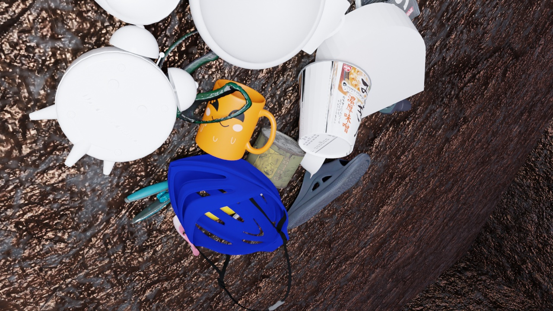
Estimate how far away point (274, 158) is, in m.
0.669
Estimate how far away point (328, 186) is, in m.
0.859
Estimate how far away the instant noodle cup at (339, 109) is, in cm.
64.6
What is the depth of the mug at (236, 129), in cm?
59.0
